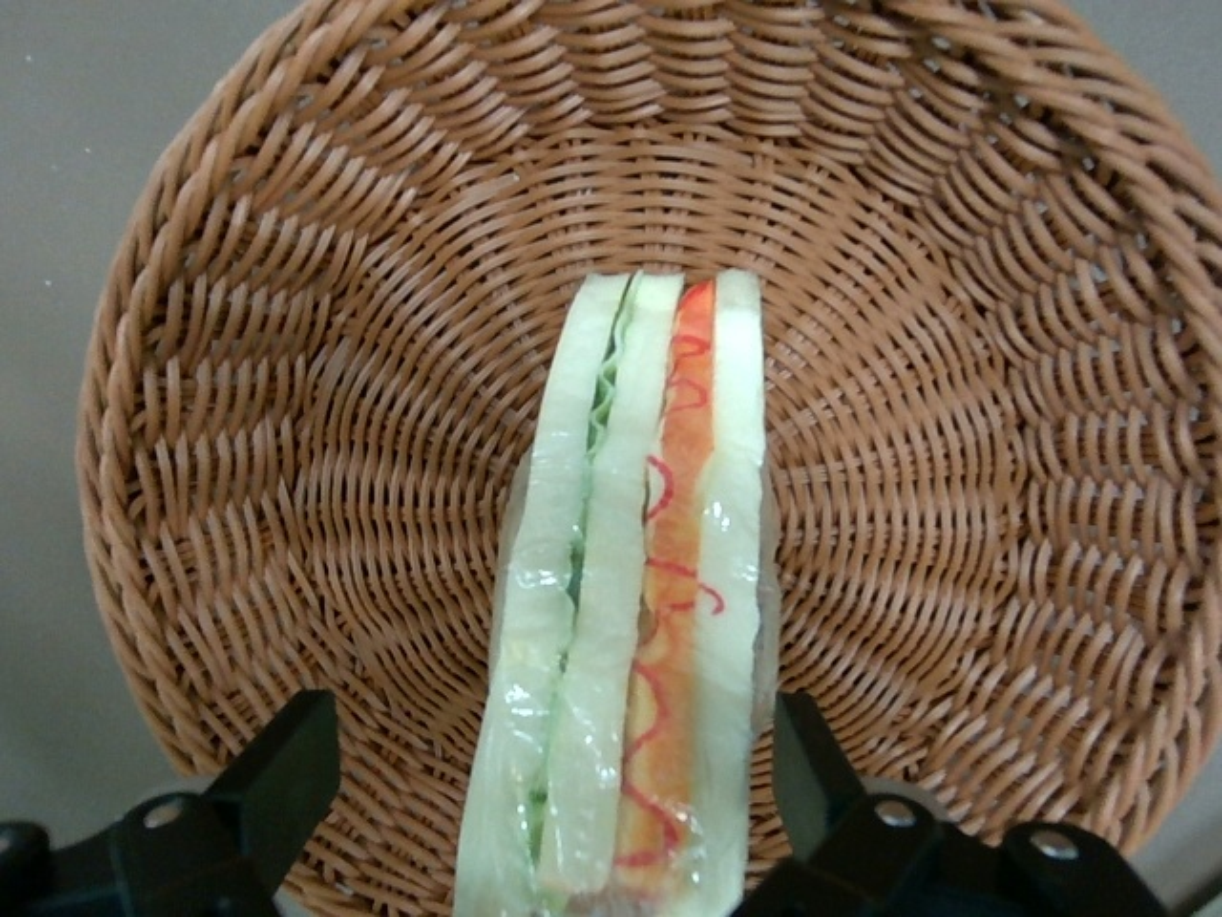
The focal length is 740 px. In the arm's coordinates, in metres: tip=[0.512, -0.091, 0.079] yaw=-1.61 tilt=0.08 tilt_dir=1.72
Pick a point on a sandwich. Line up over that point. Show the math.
Sandwich: at (631, 612)
Where the gripper would land: (561, 705)
Offset right in the picture ≈ 0.017 m
Offset up in the picture ≈ 0.029 m
Picture right, in the arm's axes = (cos(yaw), sin(yaw)) = (cos(-1.61), sin(-1.61)) = (-0.039, -0.999)
Picture up, in the arm's axes = (-sin(yaw), cos(yaw)) = (0.999, -0.039)
Move = offset right * picture right + offset up * picture up = 0.017 * (-0.039, -0.999) + 0.029 * (0.999, -0.039) = (0.028, -0.018) m
New position = tip + move = (0.512, -0.091) + (0.028, -0.018) = (0.540, -0.109) m
Distance to move = sqrt(0.028^2 + (-0.018)^2) = 0.033 m
Lined up to begin with (within 0.02 m)? 0.033 >= 0.02, so no
